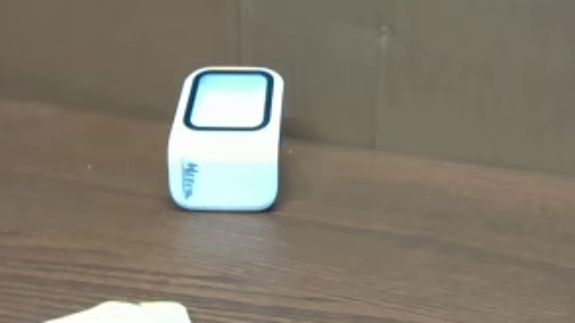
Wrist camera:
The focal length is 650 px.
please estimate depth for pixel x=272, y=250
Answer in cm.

48.0 cm

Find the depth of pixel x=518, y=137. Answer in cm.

58.9 cm

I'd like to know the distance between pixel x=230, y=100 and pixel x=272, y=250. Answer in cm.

14.5 cm

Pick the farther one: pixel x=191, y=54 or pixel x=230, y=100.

pixel x=191, y=54

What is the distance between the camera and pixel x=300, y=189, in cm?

57.4 cm

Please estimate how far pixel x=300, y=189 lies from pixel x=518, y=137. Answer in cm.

20.9 cm

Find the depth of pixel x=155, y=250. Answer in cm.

48.2 cm

